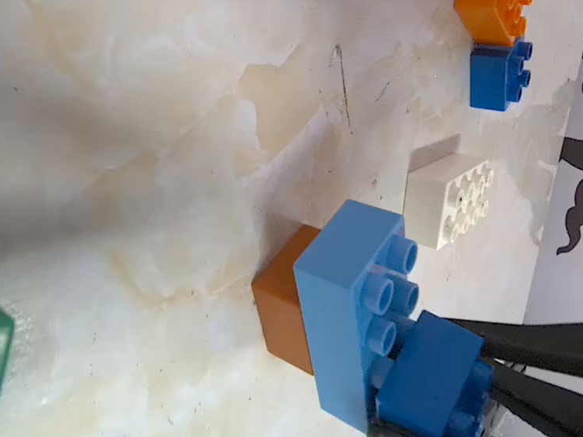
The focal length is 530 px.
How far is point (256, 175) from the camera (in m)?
0.153
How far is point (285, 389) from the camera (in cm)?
19.3
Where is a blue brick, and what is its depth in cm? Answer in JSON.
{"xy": [360, 296], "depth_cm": 14.0}
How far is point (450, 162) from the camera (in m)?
0.272
